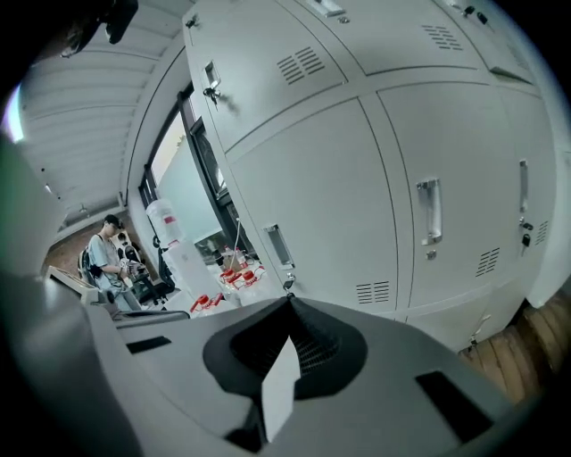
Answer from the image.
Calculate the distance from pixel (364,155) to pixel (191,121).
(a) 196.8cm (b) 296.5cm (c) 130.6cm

a

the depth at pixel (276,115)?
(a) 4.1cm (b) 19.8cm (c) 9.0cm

b

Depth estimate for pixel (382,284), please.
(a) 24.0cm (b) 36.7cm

a

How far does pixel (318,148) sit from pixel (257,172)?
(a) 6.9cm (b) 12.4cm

b

